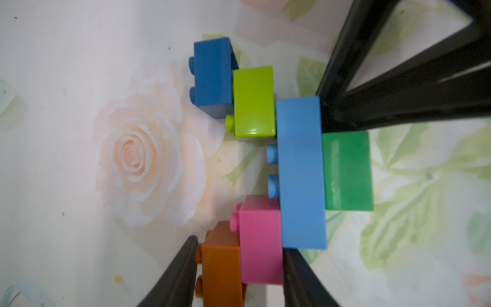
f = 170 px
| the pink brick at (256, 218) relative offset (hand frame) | 8 mm right / 24 mm up / 3 mm back |
